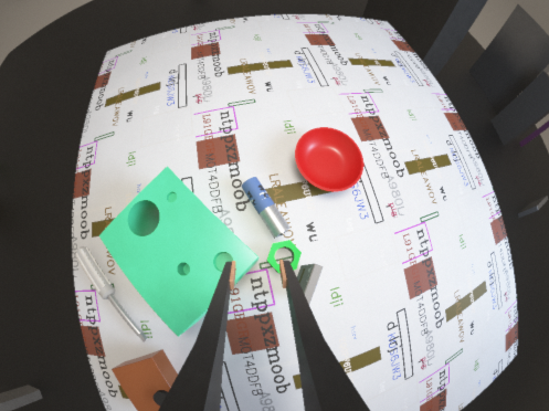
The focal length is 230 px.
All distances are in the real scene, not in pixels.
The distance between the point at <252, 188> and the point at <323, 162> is 3.9 inches.
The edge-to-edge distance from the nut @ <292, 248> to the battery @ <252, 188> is 0.2 inches.
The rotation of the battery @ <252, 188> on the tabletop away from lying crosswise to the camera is 57°.
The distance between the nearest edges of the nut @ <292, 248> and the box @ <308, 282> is 0.2 inches.
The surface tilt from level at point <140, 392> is 0°.
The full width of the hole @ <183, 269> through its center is 0.5 inches.
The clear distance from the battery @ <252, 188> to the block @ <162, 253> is 1.1 inches.
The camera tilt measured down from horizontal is 73°.
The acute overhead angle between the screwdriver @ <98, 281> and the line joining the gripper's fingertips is 44°.
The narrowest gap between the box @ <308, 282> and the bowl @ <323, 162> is 3.3 inches.
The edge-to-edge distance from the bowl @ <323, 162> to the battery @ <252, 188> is 1.7 inches.
